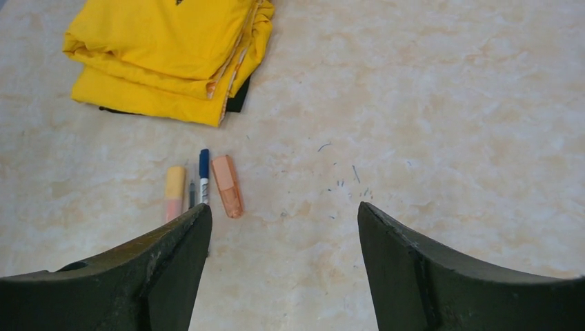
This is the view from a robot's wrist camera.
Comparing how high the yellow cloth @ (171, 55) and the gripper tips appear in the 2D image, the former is higher.
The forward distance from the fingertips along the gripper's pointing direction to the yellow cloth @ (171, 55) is 0.32 meters.
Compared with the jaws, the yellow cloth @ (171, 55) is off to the left.
